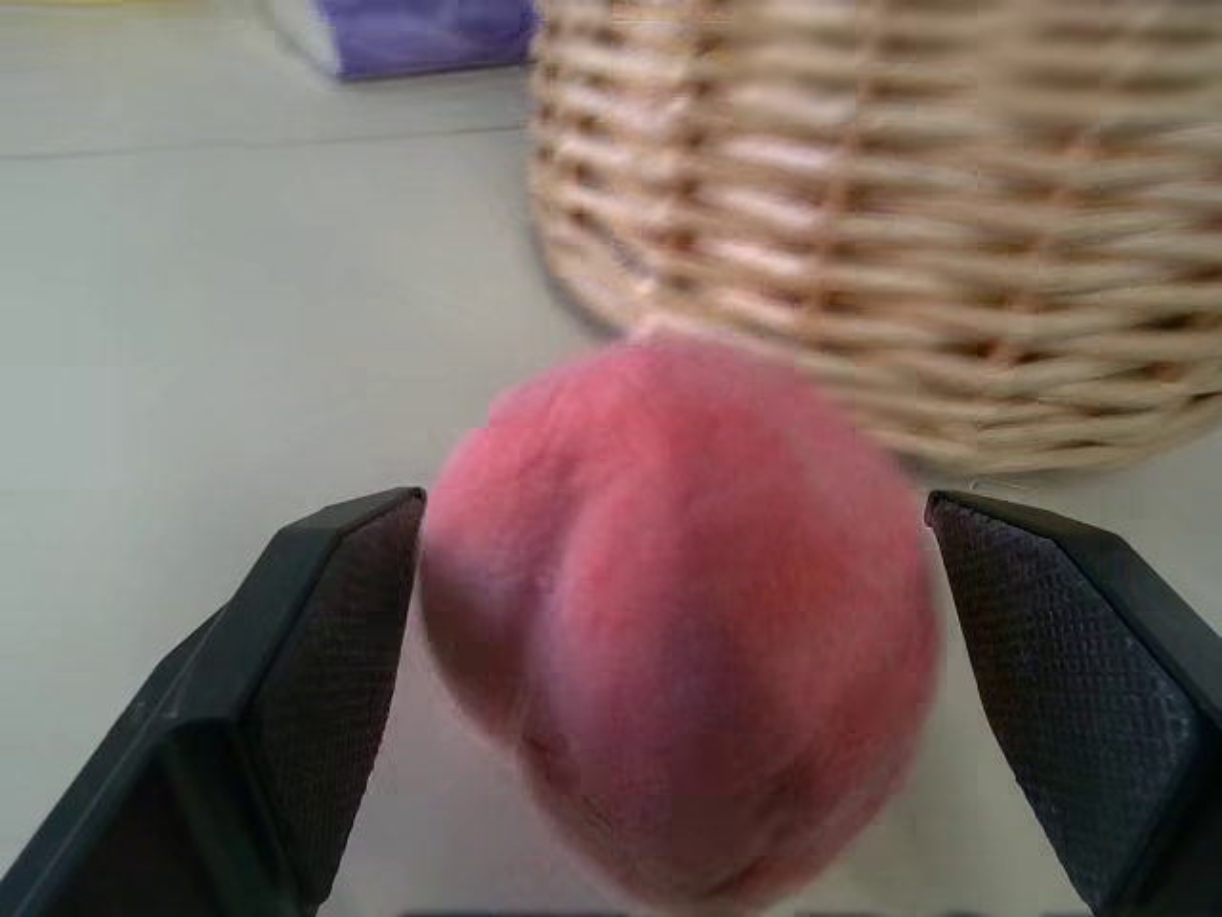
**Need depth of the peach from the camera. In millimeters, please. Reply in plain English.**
Along the camera's viewing axis, the peach is 73 mm out.

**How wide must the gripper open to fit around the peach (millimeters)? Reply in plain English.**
The width across the peach works out to 56 mm.

